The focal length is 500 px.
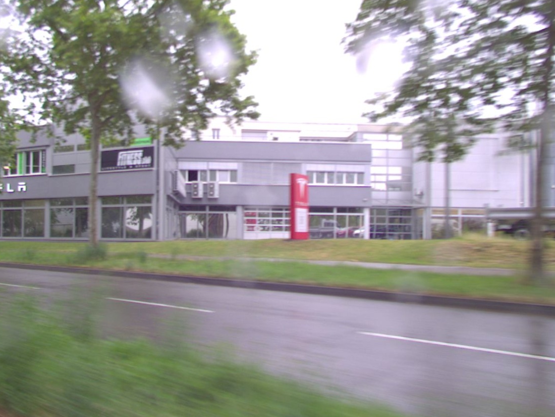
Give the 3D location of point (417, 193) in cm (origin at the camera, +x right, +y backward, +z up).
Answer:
(1215, -4494, 127)

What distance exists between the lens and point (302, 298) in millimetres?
11235

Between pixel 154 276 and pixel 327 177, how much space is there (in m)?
30.8

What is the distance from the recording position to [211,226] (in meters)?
42.3

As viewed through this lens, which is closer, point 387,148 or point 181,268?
point 181,268

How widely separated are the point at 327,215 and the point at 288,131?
334 inches

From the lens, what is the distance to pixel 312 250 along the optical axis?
21.9m

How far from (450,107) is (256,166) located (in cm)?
3010

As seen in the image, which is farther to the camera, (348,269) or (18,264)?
(18,264)

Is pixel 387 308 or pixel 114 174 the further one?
pixel 114 174

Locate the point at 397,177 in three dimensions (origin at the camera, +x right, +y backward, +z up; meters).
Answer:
(10.96, -47.21, 2.75)

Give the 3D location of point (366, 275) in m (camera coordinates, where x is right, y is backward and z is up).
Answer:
(2.14, -12.31, -1.57)

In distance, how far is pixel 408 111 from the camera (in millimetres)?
13868

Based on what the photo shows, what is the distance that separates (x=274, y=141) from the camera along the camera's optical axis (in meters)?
43.5

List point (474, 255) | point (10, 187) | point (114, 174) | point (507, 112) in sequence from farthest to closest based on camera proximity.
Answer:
1. point (10, 187)
2. point (114, 174)
3. point (474, 255)
4. point (507, 112)

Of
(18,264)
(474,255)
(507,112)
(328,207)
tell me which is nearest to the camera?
(507,112)

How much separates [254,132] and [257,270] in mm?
34063

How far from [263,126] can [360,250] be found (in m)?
27.2

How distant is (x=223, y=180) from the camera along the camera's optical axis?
140ft

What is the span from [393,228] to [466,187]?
7.06 m

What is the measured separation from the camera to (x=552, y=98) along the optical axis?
40.8 feet

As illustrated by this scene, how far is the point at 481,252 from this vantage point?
56.5ft

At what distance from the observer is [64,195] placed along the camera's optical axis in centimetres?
3508
